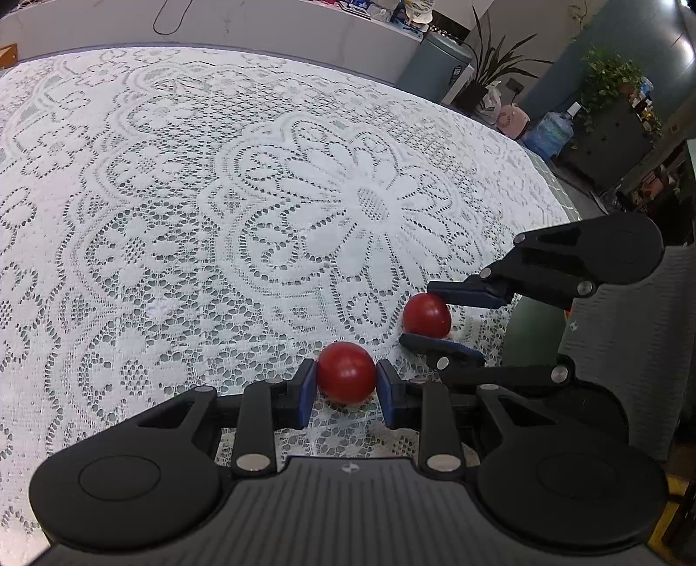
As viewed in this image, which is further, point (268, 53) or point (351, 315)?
point (268, 53)

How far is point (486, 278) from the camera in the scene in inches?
6.54

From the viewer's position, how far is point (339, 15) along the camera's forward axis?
3.636ft

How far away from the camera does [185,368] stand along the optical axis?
14.4cm

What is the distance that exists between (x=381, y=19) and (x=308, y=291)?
5.746ft

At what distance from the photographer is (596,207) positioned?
7.883 ft

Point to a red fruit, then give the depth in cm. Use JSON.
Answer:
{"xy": [346, 372], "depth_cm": 14.5}

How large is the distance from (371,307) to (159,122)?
0.756 ft

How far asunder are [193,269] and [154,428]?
0.384ft

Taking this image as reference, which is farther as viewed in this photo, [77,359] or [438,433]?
[77,359]

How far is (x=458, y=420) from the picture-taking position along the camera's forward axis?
0.302 feet

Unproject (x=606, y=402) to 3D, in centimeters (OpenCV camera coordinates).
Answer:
(9.1, 4.0, 8.3)

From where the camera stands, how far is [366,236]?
0.781 feet

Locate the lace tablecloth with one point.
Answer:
(195, 196)

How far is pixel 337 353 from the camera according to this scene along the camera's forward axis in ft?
0.49

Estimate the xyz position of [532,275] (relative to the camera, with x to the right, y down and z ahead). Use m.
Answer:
(0.090, -0.007, 0.141)

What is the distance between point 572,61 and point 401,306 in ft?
9.06

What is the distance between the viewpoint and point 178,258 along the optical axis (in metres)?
0.17

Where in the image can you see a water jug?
(550, 132)

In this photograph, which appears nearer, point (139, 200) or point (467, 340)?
point (139, 200)
